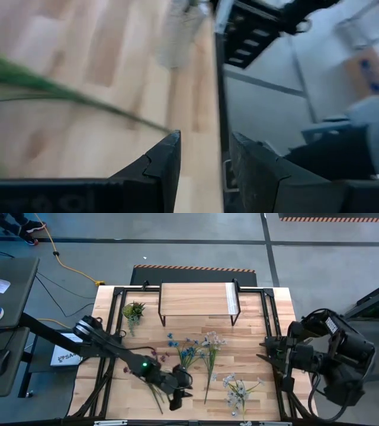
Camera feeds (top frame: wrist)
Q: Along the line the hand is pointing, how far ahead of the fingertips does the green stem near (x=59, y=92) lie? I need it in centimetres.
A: 15.1 cm
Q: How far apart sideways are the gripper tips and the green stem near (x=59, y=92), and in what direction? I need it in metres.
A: 0.188 m left
